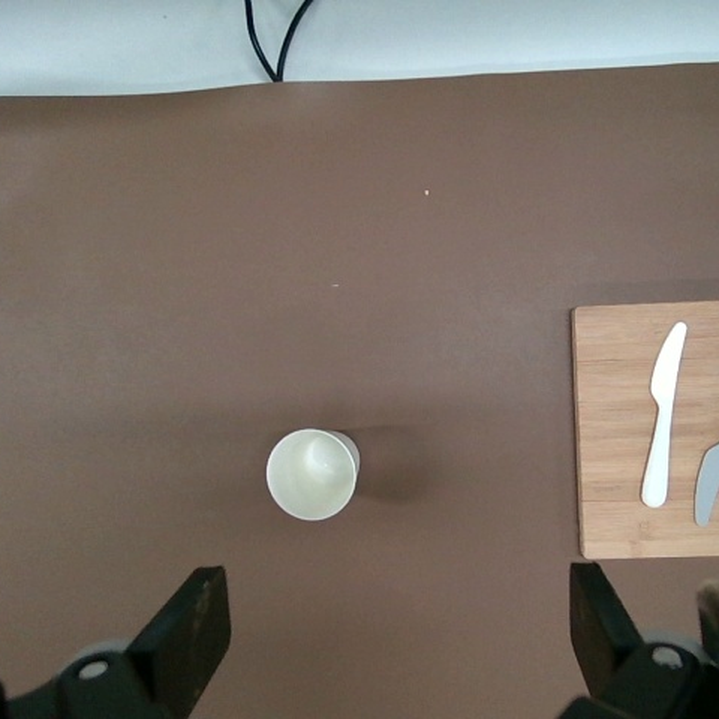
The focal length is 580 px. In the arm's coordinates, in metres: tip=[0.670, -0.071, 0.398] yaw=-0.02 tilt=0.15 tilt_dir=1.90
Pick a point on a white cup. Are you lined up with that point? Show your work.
White cup: pixel (315, 463)
Going straight down, the gripper lands at: (443, 434)
Offset right in the picture ~ -0.124 m
Offset up in the picture ~ -0.026 m
Picture right, in the arm's axes = (cos(yaw), sin(yaw)) = (cos(-0.02), sin(-0.02)) = (1.000, -0.020)
Picture up, in the arm's axes = (-sin(yaw), cos(yaw)) = (0.020, 1.000)
Move = offset right * picture right + offset up * picture up = -0.124 * (1.000, -0.020) + (-0.026) * (0.020, 1.000) = (-0.125, -0.024) m
Target = tip + move = (0.670, -0.071) + (-0.125, -0.024) = (0.545, -0.095) m
Distance to move = sqrt((-0.125)**2 + (-0.024)**2) = 0.127 m
Lined up (within 0.02 m)? 0.127 >= 0.02, so no
